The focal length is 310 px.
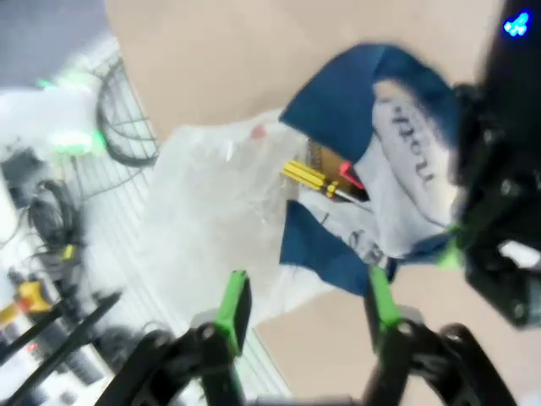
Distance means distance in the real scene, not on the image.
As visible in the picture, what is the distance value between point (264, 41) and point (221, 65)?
6.9 centimetres

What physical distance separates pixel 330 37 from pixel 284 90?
0.102 metres

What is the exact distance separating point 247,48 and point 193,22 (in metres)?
0.096

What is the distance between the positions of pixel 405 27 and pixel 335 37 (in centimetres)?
11.1

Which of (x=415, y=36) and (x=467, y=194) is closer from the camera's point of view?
(x=467, y=194)

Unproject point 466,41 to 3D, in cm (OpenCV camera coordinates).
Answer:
(30.4, -26.2, 35.1)

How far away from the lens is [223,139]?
0.395 meters

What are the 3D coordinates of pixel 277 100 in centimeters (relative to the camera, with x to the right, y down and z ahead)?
(0.9, -14.8, 39.6)

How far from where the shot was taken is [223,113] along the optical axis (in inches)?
15.95

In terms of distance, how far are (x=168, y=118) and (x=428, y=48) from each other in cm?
39.8

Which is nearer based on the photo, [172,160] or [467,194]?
[467,194]

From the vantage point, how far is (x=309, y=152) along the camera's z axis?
377mm

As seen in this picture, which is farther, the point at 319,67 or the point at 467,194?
the point at 319,67

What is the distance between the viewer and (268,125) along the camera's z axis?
1.271ft

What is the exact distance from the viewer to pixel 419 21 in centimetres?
35.4

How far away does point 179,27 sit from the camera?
1.256 ft

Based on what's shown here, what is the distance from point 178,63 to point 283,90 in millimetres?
160

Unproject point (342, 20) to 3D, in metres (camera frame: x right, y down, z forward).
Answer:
(0.102, -0.267, 0.365)

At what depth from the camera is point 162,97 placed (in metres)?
0.406

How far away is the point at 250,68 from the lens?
1.278ft

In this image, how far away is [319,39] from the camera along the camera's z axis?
1.227 feet
